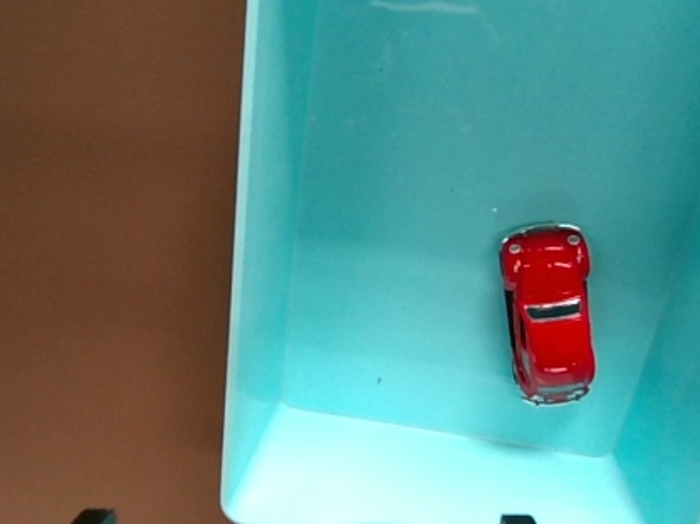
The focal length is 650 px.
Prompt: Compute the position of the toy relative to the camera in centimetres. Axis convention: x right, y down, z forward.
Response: [10.6, 2.6, 36.1]

